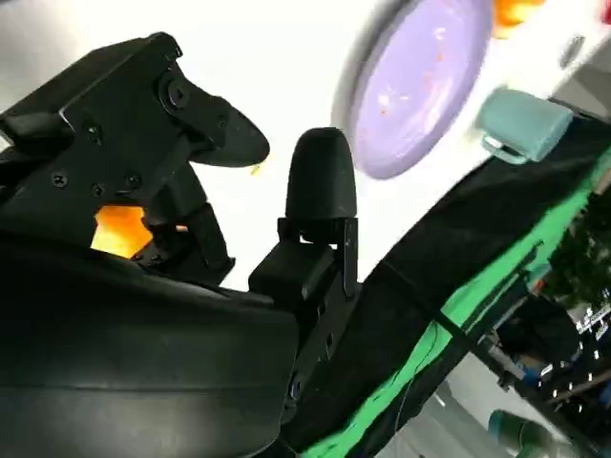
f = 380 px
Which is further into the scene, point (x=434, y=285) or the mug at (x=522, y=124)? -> point (x=434, y=285)
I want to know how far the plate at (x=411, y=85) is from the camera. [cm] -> 38
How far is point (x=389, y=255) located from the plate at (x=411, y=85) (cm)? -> 62
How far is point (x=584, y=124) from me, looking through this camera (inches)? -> 39
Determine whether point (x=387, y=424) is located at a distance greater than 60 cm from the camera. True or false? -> True
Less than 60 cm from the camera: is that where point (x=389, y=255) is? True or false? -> False
